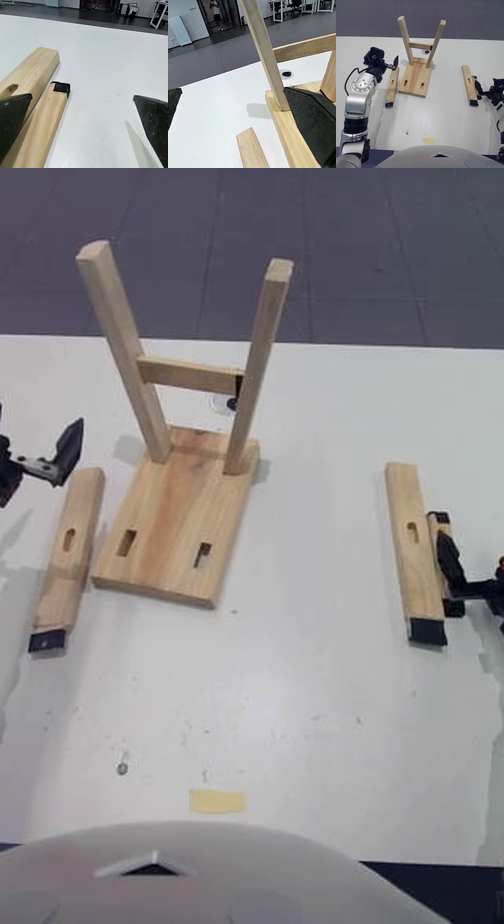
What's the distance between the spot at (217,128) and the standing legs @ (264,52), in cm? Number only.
20.0
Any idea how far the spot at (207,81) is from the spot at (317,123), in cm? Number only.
45.8
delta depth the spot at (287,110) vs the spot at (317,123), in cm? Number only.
16.2
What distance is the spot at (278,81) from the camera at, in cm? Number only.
19.2
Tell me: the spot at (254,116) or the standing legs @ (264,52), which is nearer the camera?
standing legs @ (264,52)
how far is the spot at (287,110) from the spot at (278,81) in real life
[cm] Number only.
7.2
